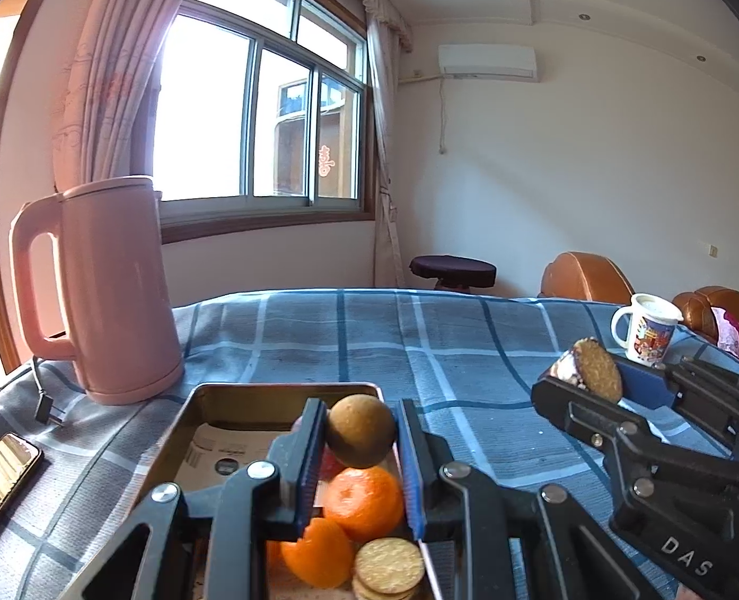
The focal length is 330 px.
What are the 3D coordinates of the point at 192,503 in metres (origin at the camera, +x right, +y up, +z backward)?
(-0.046, -0.052, -0.062)

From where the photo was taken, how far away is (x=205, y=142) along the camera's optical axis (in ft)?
3.724

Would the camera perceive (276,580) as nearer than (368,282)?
Yes

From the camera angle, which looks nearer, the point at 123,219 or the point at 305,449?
the point at 305,449

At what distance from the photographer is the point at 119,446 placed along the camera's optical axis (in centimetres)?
18.8

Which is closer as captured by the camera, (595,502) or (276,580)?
(276,580)

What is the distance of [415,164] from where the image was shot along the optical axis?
98.67 inches

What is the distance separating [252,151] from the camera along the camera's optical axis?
134.2 cm

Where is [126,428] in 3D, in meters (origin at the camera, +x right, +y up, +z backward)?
(-0.215, -0.109, -0.211)

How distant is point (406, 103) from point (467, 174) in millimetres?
815

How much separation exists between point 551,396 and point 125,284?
35.5cm

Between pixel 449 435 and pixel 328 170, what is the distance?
2082 mm

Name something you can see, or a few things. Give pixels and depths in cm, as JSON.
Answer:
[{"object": "round brown fruit", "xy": [361, 431], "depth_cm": 10.1}, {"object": "pink kettle", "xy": [115, 293], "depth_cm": 24.9}, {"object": "open metal tin tray", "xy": [284, 390], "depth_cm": 24.1}]

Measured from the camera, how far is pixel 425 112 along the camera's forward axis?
7.681ft

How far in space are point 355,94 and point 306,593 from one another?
102.05 inches

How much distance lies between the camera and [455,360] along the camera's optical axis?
0.376 m

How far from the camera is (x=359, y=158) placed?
2229 millimetres

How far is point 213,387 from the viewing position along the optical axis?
9.16 inches
